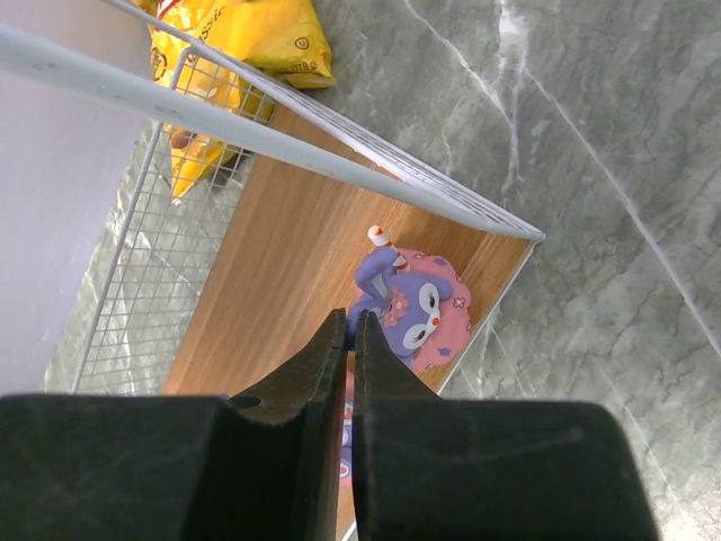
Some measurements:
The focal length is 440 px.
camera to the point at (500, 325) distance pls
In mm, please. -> Estimated at 221 mm.
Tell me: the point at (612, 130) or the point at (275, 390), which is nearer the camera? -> Looks like the point at (275, 390).
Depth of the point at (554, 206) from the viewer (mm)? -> 207 mm, roughly.
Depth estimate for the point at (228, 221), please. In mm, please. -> The camera is 341 mm from the point at (228, 221).
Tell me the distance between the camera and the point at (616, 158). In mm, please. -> Approximately 193 mm.
